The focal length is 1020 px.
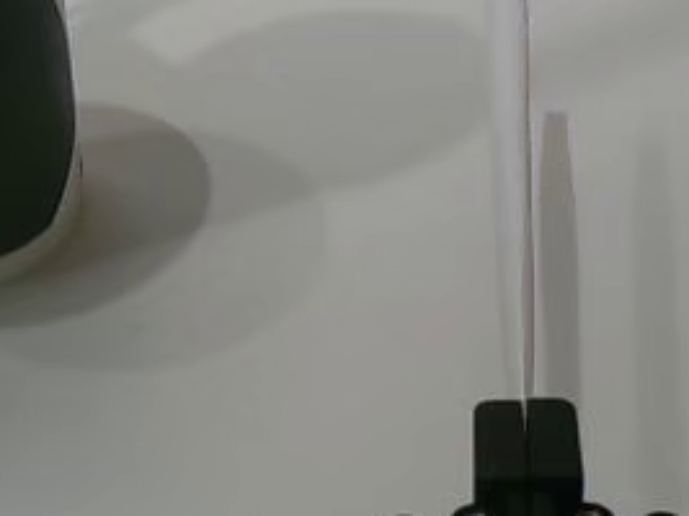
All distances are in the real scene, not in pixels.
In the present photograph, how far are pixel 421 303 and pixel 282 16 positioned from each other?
0.403 ft

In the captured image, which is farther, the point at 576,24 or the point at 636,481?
the point at 576,24

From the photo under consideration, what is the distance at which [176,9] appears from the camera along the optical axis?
12.74 inches

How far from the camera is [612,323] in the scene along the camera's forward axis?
9.12 inches

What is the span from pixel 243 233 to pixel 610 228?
0.301 feet

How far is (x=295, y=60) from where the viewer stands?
306mm

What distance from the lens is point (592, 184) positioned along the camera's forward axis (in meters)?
0.264

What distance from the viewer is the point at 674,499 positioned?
20.2 centimetres

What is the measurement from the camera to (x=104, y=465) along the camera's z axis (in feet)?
0.698

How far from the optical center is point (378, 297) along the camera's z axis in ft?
0.798

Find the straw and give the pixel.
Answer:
[512,156]

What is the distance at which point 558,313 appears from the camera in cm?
23.6

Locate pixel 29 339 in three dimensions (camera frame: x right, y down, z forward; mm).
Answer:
(-69, 18, 234)

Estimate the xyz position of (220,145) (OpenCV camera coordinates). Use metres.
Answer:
(-0.033, -0.031, 0.279)

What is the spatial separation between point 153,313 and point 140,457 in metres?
0.038

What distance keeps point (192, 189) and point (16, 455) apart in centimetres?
8.2

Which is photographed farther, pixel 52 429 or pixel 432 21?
pixel 432 21
